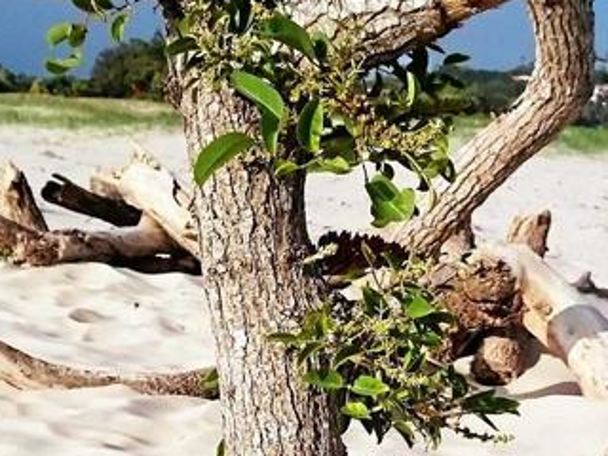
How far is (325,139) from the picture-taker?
83.6 inches

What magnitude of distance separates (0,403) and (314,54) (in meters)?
3.40

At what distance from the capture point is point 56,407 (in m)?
5.04

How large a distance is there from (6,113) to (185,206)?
1389 centimetres

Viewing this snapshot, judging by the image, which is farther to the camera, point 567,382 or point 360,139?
point 567,382

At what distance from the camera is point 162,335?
22.0ft

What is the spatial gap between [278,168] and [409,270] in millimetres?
311

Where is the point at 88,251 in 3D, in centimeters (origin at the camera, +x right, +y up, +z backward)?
(-143, -16, -803)

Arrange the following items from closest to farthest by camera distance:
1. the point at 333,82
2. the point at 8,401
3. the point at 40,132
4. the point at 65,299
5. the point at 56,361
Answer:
the point at 333,82
the point at 8,401
the point at 56,361
the point at 65,299
the point at 40,132

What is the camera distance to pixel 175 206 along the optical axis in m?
7.71

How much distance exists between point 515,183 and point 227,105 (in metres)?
16.2

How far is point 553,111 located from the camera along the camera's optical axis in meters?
5.17

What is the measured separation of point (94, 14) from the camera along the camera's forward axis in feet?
6.85

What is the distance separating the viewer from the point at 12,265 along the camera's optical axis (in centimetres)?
802

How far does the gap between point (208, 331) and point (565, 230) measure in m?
7.73

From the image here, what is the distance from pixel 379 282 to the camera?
2156mm

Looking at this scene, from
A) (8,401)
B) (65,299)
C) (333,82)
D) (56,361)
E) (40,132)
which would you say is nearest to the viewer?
(333,82)

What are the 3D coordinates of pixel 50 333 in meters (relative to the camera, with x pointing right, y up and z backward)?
(-1.38, -0.58, -6.58)

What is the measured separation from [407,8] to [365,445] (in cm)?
298

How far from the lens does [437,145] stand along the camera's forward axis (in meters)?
2.04

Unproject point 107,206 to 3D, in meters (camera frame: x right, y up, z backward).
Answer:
(-1.41, 0.15, -8.67)

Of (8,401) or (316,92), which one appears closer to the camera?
(316,92)

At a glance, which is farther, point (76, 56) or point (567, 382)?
point (567, 382)
